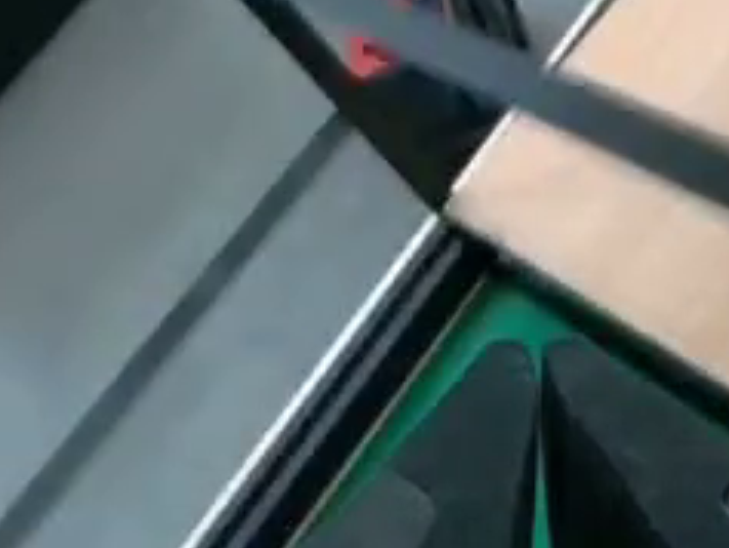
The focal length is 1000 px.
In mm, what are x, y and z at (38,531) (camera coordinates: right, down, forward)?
(-535, 422, 1727)

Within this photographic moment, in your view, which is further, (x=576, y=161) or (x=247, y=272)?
(x=247, y=272)

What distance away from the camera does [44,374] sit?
1.913 m

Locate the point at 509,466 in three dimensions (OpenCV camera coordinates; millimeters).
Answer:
(11, 14, 74)

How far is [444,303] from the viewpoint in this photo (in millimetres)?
385

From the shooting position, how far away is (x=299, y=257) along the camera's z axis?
67.45 inches

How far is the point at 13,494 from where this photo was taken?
180.2cm

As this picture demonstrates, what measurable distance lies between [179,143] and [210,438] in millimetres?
672

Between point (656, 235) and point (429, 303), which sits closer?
point (656, 235)

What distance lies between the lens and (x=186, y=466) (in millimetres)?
1632

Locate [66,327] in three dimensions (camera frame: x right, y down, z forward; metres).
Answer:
(-0.559, 0.098, 1.945)

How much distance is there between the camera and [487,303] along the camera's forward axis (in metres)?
0.385

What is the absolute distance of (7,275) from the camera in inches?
83.24

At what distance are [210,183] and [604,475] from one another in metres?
1.883

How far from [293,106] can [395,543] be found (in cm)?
187.6

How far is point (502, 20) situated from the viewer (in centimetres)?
144.6

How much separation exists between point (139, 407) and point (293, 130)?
0.567 meters

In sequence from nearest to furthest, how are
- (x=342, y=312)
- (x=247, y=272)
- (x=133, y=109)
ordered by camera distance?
(x=342, y=312)
(x=247, y=272)
(x=133, y=109)

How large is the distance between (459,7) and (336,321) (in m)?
0.585

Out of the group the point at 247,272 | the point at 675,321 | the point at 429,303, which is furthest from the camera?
the point at 247,272

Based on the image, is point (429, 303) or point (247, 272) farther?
point (247, 272)

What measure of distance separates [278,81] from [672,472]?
6.363 ft

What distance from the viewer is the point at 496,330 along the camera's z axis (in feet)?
1.236
